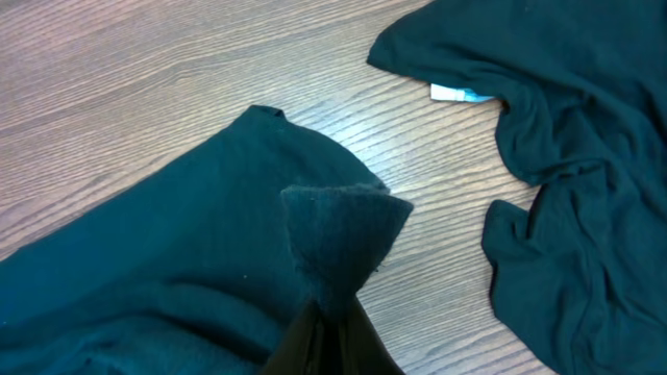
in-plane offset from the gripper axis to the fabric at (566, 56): right by 23.4 cm, up by 5.0 cm
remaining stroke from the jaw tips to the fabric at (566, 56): 28.9 cm
